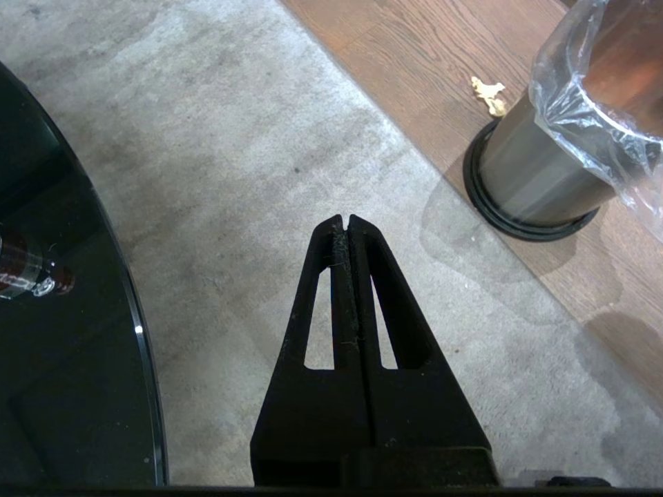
The scene depth at pixel [292, 197] is 0.776 m.
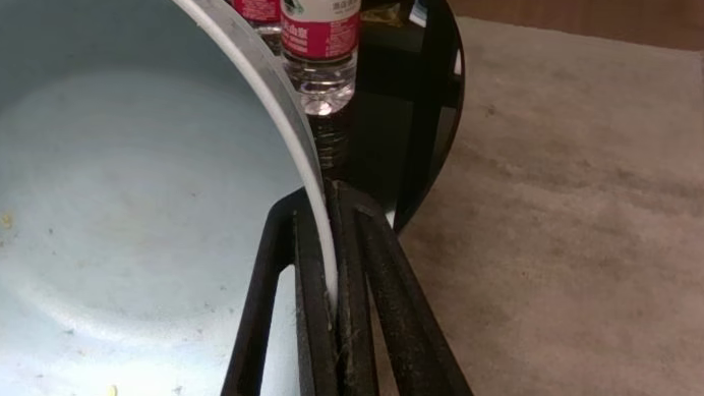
The scene depth at pixel [531, 143] is 1.268 m.
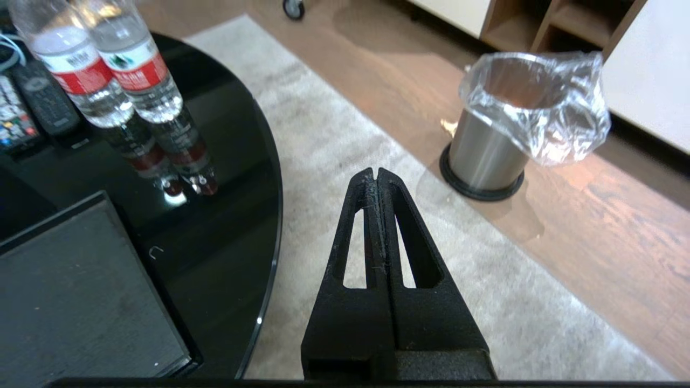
The scene depth at pixel [87, 309] is 0.359 m.
